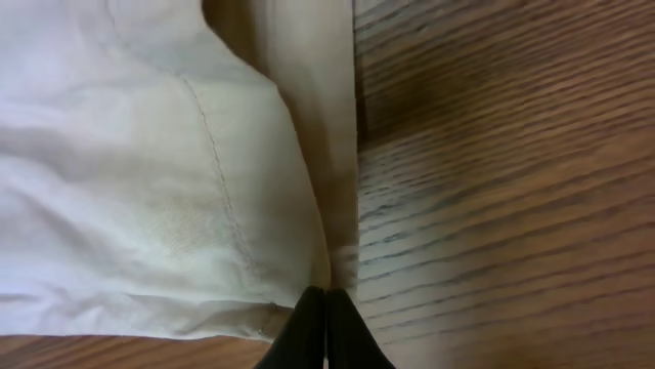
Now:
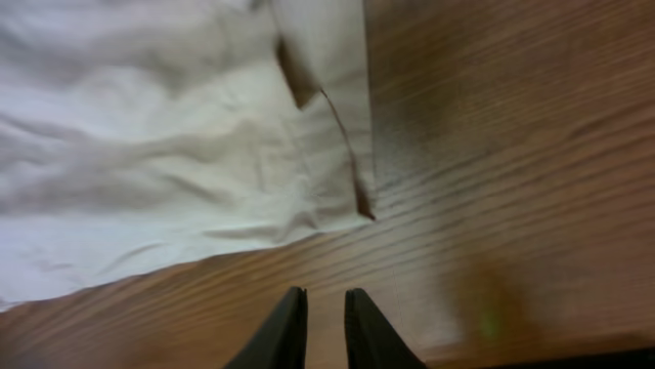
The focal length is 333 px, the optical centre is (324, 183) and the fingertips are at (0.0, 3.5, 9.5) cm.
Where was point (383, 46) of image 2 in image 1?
out of view
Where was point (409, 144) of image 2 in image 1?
[418, 147]
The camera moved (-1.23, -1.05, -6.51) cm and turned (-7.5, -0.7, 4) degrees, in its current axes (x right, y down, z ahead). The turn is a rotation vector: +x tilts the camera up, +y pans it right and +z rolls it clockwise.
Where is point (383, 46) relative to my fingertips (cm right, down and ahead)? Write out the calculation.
Match in image 1: out of view, so can't triangulate
Depth ≈ 16.3 cm
Right of the camera = (x - centre x) × depth / focal length = (383 - 324) × 16.3 / 333 = 2.9 cm
Down from the camera = (y - centre y) × depth / focal length = (46 - 183) × 16.3 / 333 = -6.7 cm
From the fingertips = (right, down, depth) - fingertips = (2.9, -6.7, 16.3) - (0.0, 3.5, 9.5) = (2.9, -10.2, 6.8) cm
Between the fingers? no
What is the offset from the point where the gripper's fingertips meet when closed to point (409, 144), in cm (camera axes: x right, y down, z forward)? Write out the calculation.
Match in image 1: (418, 147)
Lens distortion: small
Without the rotation = (418, 147) rotated by (7.5, 0.7, -4) degrees = (420, 95)
Shift in y = 95 - 144 = -49 px
Pixels from centre = 95 - 183 = -88 px
Depth = (focal length × move down - pixels from centre × move ahead) / shift = (333 × (-1.05) - (-88) × (-6.51)) / (-49) = (-349.65 - 572.88) / (-49) = -922.53 / (-49) = 18.8 cm
Right of the camera = (x - centre x) × depth / focal length = (409 - 324) × 18.8 / 333 = 4.8 cm
Down from the camera = (y - centre y) × depth / focal length = (144 - 183) × 18.8 / 333 = -2.2 cm
From the fingertips = (right, down, depth) - fingertips = (4.8, -2.2, 18.8) - (0.0, 3.5, 9.5) = (4.8, -5.7, 9.3) cm
Between the fingers? no
